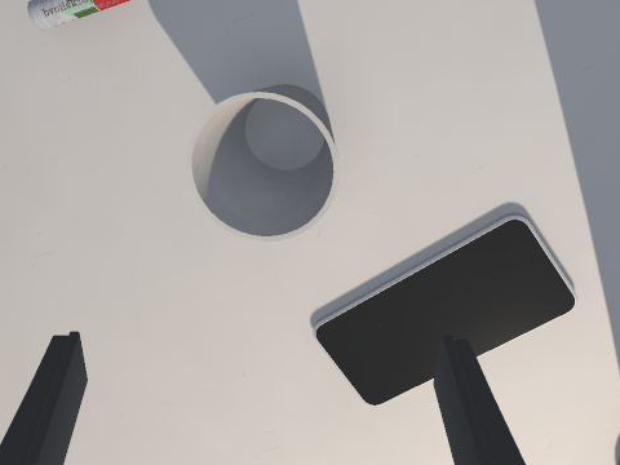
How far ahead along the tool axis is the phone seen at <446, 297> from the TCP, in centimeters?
25.0 cm.

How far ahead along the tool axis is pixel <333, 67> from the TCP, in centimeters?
29.8 cm.

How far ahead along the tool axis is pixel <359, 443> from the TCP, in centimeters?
24.1 cm.

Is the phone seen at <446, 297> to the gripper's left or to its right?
Right.

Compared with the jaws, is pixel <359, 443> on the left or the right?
Right.

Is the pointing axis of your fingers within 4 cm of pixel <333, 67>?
No.

